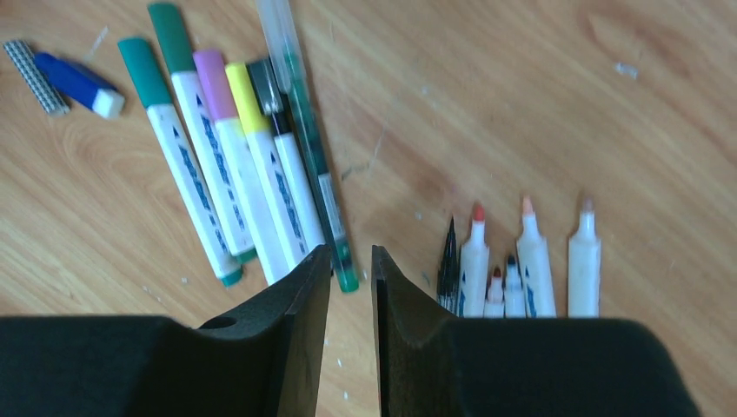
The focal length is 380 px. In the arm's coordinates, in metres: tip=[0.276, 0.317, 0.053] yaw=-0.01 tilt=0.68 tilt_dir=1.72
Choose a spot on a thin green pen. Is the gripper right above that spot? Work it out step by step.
Thin green pen: at (326, 199)
Going straight down, the gripper lands at: (361, 233)
Offset right in the picture: about -0.015 m
Offset up in the picture: about 0.018 m
Picture right, in the arm's axes = (cos(yaw), sin(yaw)) = (cos(-0.01), sin(-0.01)) = (1.000, -0.010)
Picture up, in the arm's axes = (-sin(yaw), cos(yaw)) = (0.010, 1.000)
Move = offset right * picture right + offset up * picture up = -0.015 * (1.000, -0.010) + 0.018 * (0.010, 1.000) = (-0.015, 0.018) m
Goal = tip + move = (0.276, 0.317) + (-0.015, 0.018) = (0.261, 0.335) m
Length of the move = sqrt((-0.015)^2 + 0.018^2) = 0.023 m
Lined up (within 0.02 m)? 0.023 >= 0.02, so no
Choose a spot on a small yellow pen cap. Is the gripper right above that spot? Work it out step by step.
Small yellow pen cap: at (254, 122)
Going straight down, the gripper lands at: (361, 233)
Offset right in the picture: about -0.047 m
Offset up in the picture: about 0.053 m
Picture right, in the arm's axes = (cos(yaw), sin(yaw)) = (cos(-0.01), sin(-0.01)) = (1.000, -0.010)
Picture up, in the arm's axes = (-sin(yaw), cos(yaw)) = (0.010, 1.000)
Move = offset right * picture right + offset up * picture up = -0.047 * (1.000, -0.010) + 0.053 * (0.010, 1.000) = (-0.046, 0.053) m
Goal = tip + move = (0.276, 0.317) + (-0.046, 0.053) = (0.230, 0.370) m
Length of the move = sqrt((-0.046)^2 + 0.053^2) = 0.070 m
Lined up (within 0.02 m)? 0.070 >= 0.02, so no
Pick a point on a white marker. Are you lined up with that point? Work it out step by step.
White marker: at (136, 52)
Going straight down, the gripper lands at: (361, 233)
Offset right in the picture: about -0.100 m
Offset up in the picture: about 0.083 m
Picture right, in the arm's axes = (cos(yaw), sin(yaw)) = (cos(-0.01), sin(-0.01)) = (1.000, -0.010)
Picture up, in the arm's axes = (-sin(yaw), cos(yaw)) = (0.010, 1.000)
Move = offset right * picture right + offset up * picture up = -0.100 * (1.000, -0.010) + 0.083 * (0.010, 1.000) = (-0.099, 0.084) m
Goal = tip + move = (0.276, 0.317) + (-0.099, 0.084) = (0.177, 0.401) m
Length of the move = sqrt((-0.099)^2 + 0.084^2) = 0.130 m
Lined up (within 0.02 m)? 0.130 >= 0.02, so no
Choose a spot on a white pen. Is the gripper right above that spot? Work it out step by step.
White pen: at (244, 243)
Going straight down, the gripper lands at: (361, 233)
Offset right in the picture: about -0.057 m
Offset up in the picture: about -0.006 m
Picture right, in the arm's axes = (cos(yaw), sin(yaw)) = (cos(-0.01), sin(-0.01)) = (1.000, -0.010)
Picture up, in the arm's axes = (-sin(yaw), cos(yaw)) = (0.010, 1.000)
Move = offset right * picture right + offset up * picture up = -0.057 * (1.000, -0.010) + (-0.006) * (0.010, 1.000) = (-0.057, -0.005) m
Goal = tip + move = (0.276, 0.317) + (-0.057, -0.005) = (0.219, 0.312) m
Length of the move = sqrt((-0.057)^2 + (-0.005)^2) = 0.057 m
Lined up (within 0.02 m)? 0.057 >= 0.02, so no
